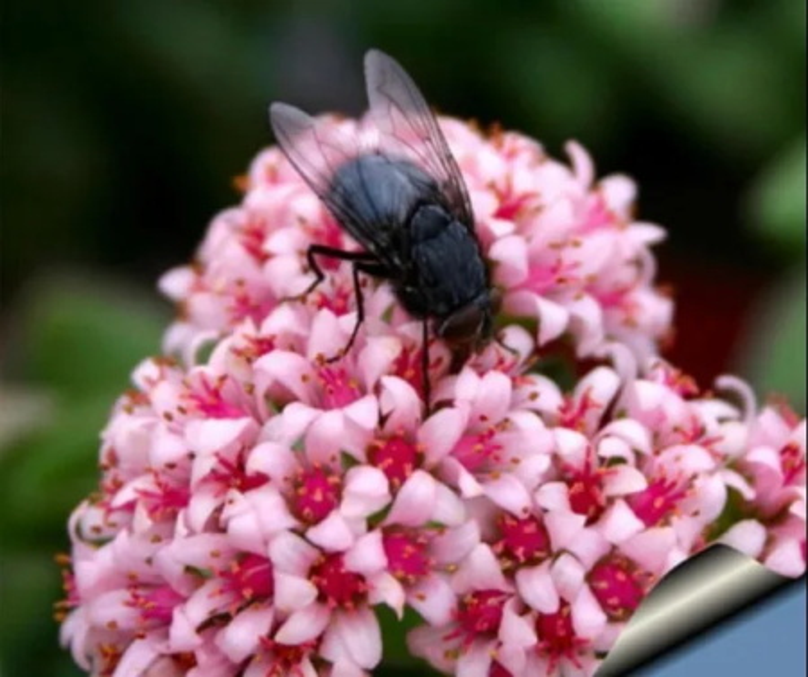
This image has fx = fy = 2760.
- What depth does the camera see the pink flower cluster at pixel <518, 230> at? Use millimetres. Answer in JSON.
- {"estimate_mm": 110}
- Distance of the fly from the lens? Use millimetres. Answer in JSON.
- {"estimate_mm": 104}
- how far away is the point at <512, 164> from the camera in this shot
Use millimetres. Answer in JSON.
- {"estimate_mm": 114}
